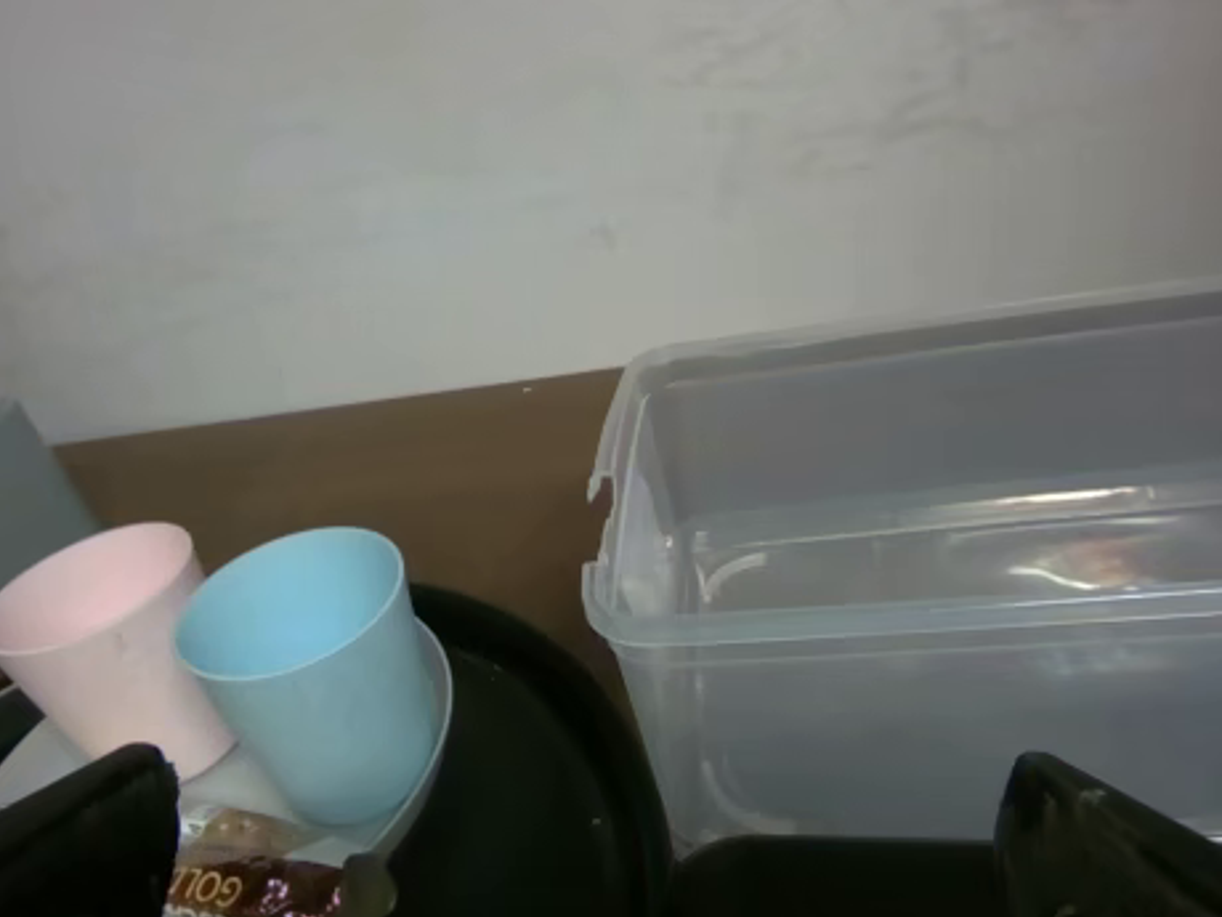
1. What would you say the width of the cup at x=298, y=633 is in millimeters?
64 millimeters
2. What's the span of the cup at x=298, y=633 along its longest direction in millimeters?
101 millimeters
